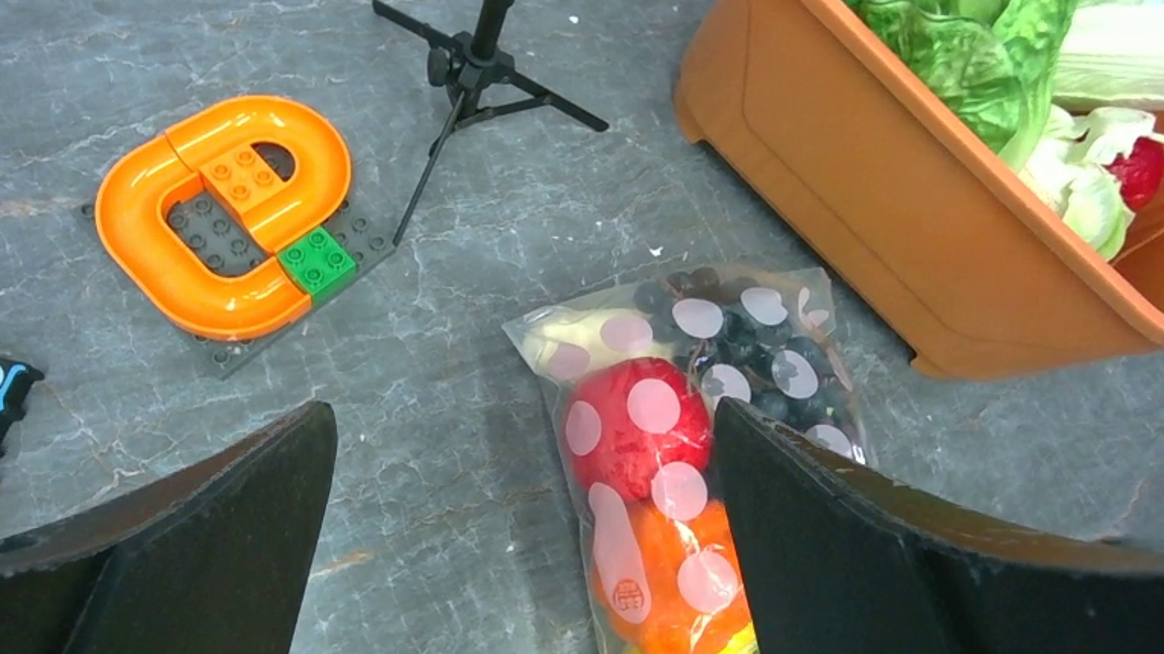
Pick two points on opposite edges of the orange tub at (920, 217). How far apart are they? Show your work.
Physical size ≈ 32.4 cm
Edges: (693, 43), (1119, 355)
Apparent size = √((1119 − 693)² + (355 − 43)²) = 528 px
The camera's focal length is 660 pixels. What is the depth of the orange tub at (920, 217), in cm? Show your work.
Distance from the camera = focal length × physical size ÷ apparent size = 660 × 32.4 ÷ 528 = 40.5 cm
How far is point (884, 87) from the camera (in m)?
0.355
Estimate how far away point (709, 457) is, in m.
0.307
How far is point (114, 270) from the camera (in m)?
0.365
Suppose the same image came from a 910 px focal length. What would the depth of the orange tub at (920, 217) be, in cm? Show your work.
Distance from the camera = focal length × physical size ÷ apparent size = 910 × 32.4 ÷ 528 = 55.8 cm
